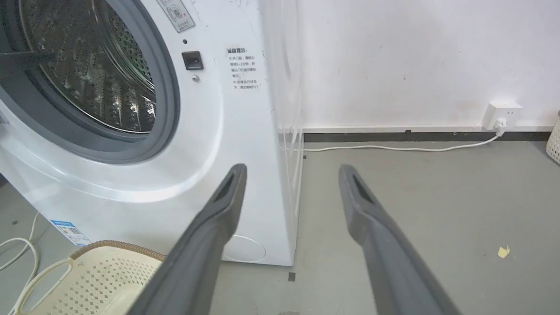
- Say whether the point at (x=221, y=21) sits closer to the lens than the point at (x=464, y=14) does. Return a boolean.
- true
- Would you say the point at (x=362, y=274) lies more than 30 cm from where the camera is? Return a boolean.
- true
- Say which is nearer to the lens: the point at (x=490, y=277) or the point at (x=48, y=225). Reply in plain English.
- the point at (x=490, y=277)
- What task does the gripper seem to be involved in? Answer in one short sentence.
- It seems to be doing laundry, perhaps loading or unloading a washing machine.
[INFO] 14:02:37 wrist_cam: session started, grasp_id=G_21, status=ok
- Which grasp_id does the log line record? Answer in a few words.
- The grasp_id is G_21.
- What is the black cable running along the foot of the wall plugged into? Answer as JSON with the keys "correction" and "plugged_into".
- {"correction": "The cable is white, not black.", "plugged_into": "a wall socket"}
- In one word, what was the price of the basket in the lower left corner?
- Unknown
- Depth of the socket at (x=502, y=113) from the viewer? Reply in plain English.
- The depth is 75.6 cm.
